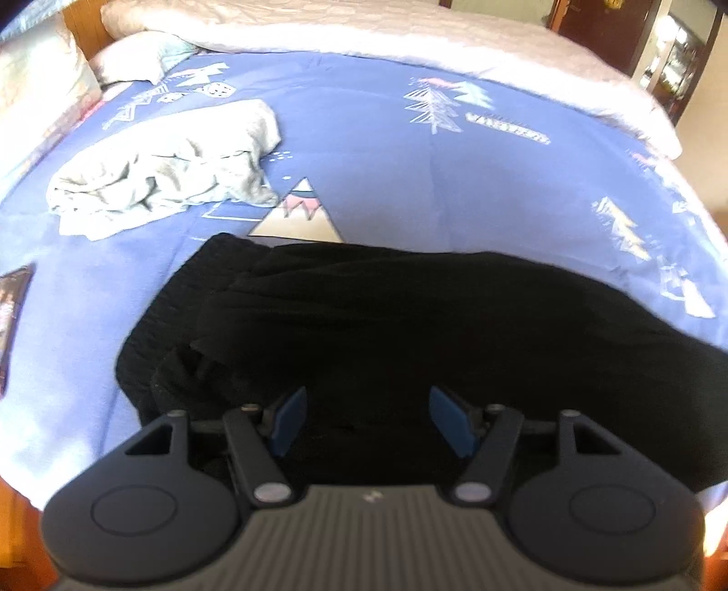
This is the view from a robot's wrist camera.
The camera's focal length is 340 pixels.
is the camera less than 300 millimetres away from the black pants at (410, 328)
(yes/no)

yes

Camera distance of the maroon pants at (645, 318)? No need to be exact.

no maroon pants visible

